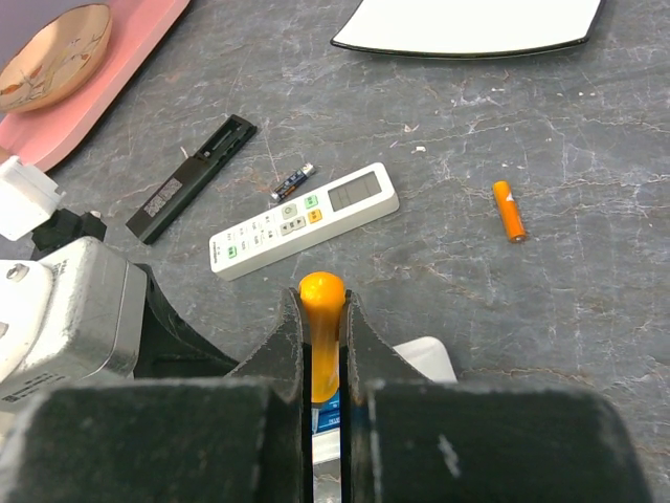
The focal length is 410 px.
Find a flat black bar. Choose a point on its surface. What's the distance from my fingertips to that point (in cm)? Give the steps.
Where the fingertips would meet: pixel (327, 302), depth ≈ 14.9 cm
Flat black bar: pixel (194, 179), depth ≈ 37.5 cm
Ahead = object depth − fingertip depth = 37.5 − 14.9 = 22.6 cm
Right of the fingertips ≈ -12.5 cm
Down from the fingertips ≈ -8.5 cm
Straight-line distance = √(ahead² + right² + down²) = √(22.6² + (-12.5)² + (-8.5)²) = 27.2 cm
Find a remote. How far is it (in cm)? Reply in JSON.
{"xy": [430, 356], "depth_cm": 22.4}
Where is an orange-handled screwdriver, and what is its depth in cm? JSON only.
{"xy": [321, 292], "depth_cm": 12.9}
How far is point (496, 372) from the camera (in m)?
0.23
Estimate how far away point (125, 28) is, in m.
0.55
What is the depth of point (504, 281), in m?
0.25
